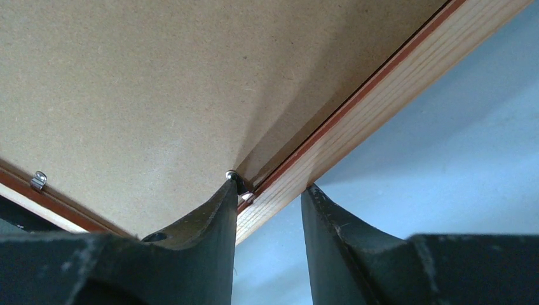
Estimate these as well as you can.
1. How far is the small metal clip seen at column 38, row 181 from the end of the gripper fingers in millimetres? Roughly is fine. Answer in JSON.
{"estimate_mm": 160}
